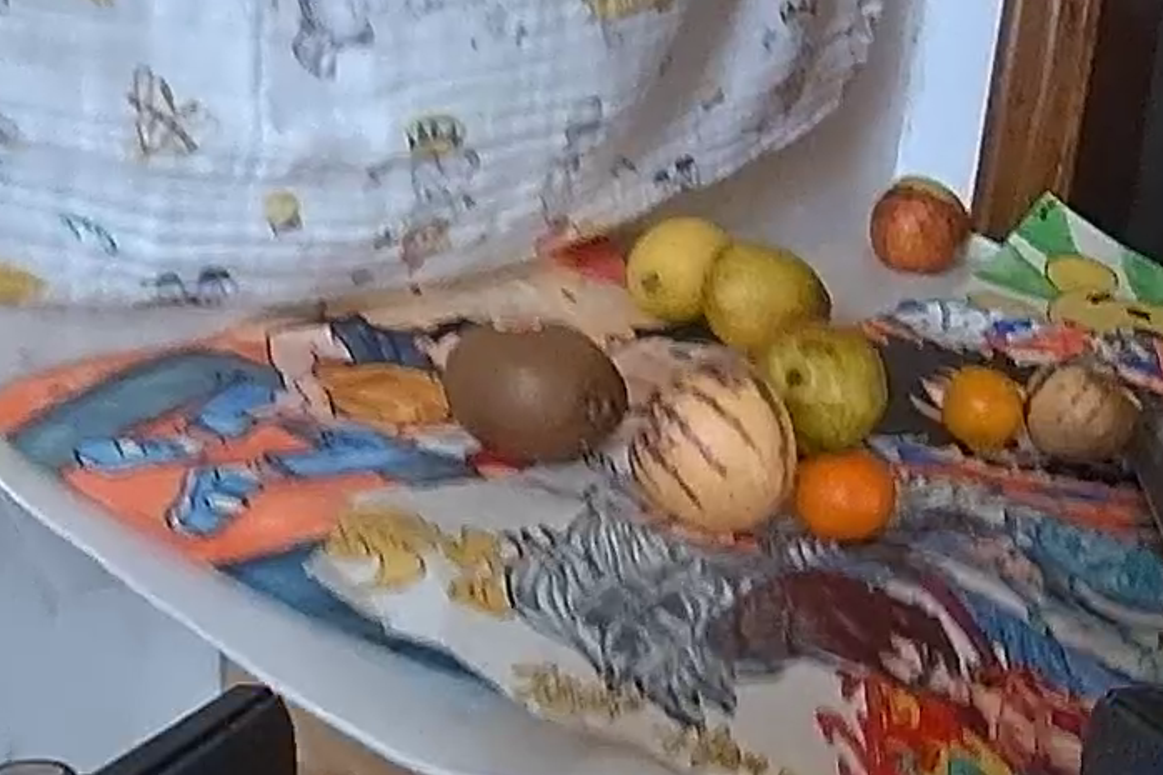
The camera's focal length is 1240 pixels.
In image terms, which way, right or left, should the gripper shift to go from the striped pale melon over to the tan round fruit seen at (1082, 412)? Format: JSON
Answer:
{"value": "right"}
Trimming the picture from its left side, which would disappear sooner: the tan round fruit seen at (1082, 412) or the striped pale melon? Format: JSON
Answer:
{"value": "the striped pale melon"}
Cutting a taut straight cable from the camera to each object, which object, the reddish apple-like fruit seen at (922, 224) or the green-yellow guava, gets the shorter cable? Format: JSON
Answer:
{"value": "the green-yellow guava"}
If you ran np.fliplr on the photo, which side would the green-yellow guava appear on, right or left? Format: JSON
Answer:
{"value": "left"}
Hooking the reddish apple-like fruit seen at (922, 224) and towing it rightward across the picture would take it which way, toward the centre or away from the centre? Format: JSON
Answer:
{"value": "away from the centre"}
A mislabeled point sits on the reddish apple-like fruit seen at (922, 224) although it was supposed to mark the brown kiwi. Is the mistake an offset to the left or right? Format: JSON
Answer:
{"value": "right"}
